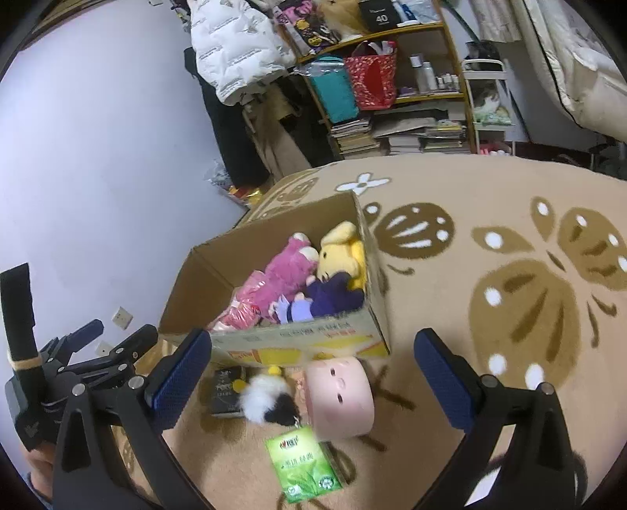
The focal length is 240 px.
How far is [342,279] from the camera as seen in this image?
0.691 ft

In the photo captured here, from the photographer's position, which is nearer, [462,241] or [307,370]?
[307,370]

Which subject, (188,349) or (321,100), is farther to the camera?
(321,100)

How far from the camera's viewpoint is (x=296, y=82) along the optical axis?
3.382 feet

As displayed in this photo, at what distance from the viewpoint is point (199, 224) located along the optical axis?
47.90 inches

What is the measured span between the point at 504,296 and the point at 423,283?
0.340 ft

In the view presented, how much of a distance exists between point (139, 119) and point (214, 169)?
1.745 ft

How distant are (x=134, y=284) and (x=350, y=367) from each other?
1185 millimetres

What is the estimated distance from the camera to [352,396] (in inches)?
6.81

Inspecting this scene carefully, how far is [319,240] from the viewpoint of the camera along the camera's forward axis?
29.9cm

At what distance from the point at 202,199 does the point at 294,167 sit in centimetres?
53.2

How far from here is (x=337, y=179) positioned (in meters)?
0.521

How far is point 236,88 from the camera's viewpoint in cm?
69.2

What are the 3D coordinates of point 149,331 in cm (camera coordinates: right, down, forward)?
(-13.7, 6.0, 16.3)

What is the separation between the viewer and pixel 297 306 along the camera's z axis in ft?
0.788

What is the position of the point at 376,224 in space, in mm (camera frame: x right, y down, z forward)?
(98, -55, 362)

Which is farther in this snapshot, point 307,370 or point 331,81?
point 331,81
